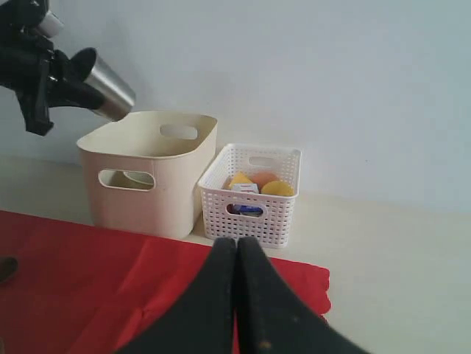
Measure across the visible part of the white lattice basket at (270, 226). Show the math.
True span ≈ 13.3 cm
Edges: (201, 190), (294, 199)
Span in the image = √((294 − 201)² + (199 − 190)²) = 93 px
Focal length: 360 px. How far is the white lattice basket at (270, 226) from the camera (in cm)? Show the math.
Depth = focal length × true span / span in the image = 360 × 13.3 / 93 = 51.5 cm
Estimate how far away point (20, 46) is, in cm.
34.8
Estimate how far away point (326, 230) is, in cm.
59.1
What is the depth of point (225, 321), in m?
0.071
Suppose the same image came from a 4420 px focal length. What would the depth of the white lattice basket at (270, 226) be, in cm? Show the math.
Depth = focal length × true span / span in the image = 4420 × 13.3 / 93 = 632.1 cm
